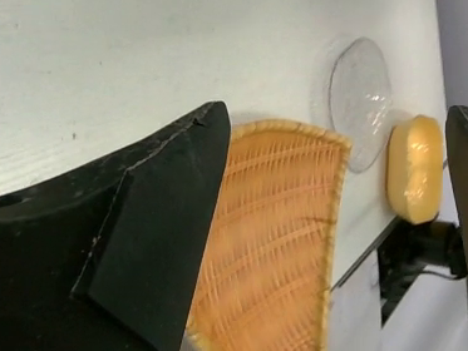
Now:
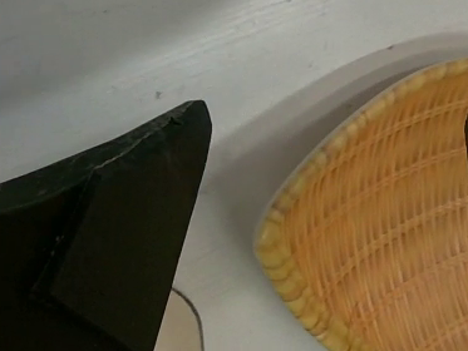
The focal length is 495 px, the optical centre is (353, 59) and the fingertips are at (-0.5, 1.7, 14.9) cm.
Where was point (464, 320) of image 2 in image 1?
[294, 341]
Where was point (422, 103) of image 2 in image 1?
[241, 154]
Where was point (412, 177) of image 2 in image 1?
[238, 220]
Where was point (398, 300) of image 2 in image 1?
[241, 328]
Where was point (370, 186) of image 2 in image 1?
[214, 224]
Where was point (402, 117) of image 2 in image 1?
[230, 163]
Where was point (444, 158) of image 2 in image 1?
[258, 205]
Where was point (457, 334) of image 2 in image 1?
out of view
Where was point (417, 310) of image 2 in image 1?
[256, 337]
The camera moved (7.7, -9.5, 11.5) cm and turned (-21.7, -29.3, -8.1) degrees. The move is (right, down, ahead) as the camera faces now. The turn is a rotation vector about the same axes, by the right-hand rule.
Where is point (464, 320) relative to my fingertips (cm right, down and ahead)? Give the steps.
Same point in image 1: (294, 341)
Lens distortion: small
Corrected for the turn = (294, 341) rotated by (21.7, 29.3, 8.1) degrees = (526, 142)
Disparity in y = 142 - 320 = -178 px
Pixels from centre = 142 - 59 = 83 px
Depth = (focal length × move down - pixels from centre × move ahead) / disparity = (495 × (-9.5) - 83 × 11.5) / (-178) = (-4702.5 - 954.5) / (-178) = -5657 / (-178) = 31.8 cm
Right of the camera ≈ 7.2 cm
Down from the camera ≈ 17.0 cm
Offset = (right, down, depth) - fingertips = (7.2, 17.0, 31.8) - (-0.5, 1.7, 14.9) = (7.7, 15.3, 16.9) cm
Would closing now pinch that exact spot? no
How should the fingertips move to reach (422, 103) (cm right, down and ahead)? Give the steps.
Same point in image 1: (241, 154)
Lens distortion: small
Corrected for the turn = (241, 154) rotated by (21.7, 29.3, 8.1) degrees = (504, -38)
Disparity in y = -38 - 103 = -141 px
Pixels from centre = -38 - 59 = -97 px
Depth = (focal length × move down - pixels from centre × move ahead) / disparity = (495 × (-9.5) - (-97) × 11.5) / (-141) = (-4702.5 - (-1115.5)) / (-141) = -3587 / (-141) = 25.4 cm
Right of the camera = (x - centre x) × depth / focal length = (422 - 353) × 25.4 / 495 = 3.5 cm
Down from the camera = (y - centre y) × depth / focal length = (103 - 59) × 25.4 / 495 = 2.3 cm
Offset = (right, down, depth) - fingertips = (3.5, 2.3, 25.4) - (-0.5, 1.7, 14.9) = (4.0, 0.6, 10.5) cm
Would closing now pinch that exact spot? no
